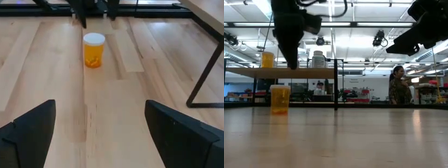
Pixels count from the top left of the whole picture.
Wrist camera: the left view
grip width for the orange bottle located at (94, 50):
4.1 centimetres
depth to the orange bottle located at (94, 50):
36.1 centimetres
